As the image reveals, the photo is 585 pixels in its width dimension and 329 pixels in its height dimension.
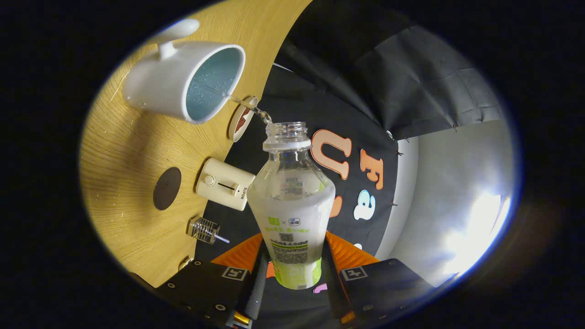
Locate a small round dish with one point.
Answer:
[241,118]

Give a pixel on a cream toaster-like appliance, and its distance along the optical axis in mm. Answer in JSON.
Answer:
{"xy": [224, 183], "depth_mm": 354}

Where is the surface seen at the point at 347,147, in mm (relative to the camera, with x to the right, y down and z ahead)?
(338, -172, 943)

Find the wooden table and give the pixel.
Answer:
(123, 151)

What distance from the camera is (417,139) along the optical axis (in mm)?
2367

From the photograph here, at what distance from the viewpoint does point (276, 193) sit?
82mm

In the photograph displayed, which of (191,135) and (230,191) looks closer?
(191,135)

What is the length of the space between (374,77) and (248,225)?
1.26 metres

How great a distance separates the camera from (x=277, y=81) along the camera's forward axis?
788 millimetres

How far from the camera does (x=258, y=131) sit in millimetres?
707

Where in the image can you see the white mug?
[183,80]

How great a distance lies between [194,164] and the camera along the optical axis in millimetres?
305

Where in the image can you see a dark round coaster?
(167, 188)

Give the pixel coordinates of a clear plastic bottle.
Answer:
(292, 200)

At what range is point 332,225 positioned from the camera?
0.79 metres

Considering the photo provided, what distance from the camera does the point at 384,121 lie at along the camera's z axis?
1183 mm

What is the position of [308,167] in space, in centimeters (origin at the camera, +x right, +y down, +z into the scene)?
(0.7, -0.2, 9.1)

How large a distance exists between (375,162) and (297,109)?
0.77 m

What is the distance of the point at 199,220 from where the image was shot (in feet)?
1.37

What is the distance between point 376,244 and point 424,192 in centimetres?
195.9

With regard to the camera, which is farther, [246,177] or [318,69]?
[318,69]

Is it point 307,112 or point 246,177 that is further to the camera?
point 307,112

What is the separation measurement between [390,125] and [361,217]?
1.07 m
